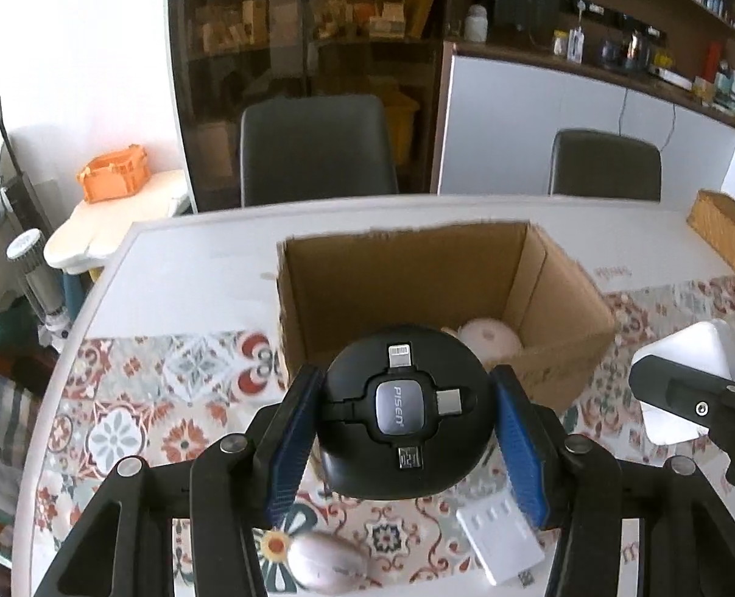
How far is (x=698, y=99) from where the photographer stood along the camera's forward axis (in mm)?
1010

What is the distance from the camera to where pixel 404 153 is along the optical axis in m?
1.240

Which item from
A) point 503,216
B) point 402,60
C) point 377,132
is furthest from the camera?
point 402,60

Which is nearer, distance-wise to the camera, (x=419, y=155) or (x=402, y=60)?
(x=402, y=60)

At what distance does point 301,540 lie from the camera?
0.238 m

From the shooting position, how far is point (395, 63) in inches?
40.64

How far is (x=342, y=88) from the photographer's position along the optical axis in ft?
3.489

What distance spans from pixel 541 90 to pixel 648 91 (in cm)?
46.8

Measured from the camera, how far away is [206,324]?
434mm

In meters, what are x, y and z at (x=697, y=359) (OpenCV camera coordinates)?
(0.121, 0.025, 0.097)

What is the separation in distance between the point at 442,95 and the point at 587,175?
515 millimetres

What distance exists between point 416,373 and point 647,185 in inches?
37.71

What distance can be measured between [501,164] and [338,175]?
54.2cm

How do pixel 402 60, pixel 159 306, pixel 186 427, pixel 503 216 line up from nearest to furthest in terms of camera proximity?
pixel 186 427, pixel 159 306, pixel 503 216, pixel 402 60

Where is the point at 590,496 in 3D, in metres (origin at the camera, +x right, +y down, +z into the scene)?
(0.042, 0.039, 0.055)

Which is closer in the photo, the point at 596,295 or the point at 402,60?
the point at 596,295

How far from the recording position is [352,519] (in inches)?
10.79

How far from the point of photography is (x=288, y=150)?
2.820ft

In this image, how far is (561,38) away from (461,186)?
0.762 meters

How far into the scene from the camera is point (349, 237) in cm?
30.4

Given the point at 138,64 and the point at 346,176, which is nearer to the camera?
the point at 346,176

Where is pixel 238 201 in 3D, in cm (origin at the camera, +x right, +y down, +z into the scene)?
(-46.7, -33.7, 125.4)

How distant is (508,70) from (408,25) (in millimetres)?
345
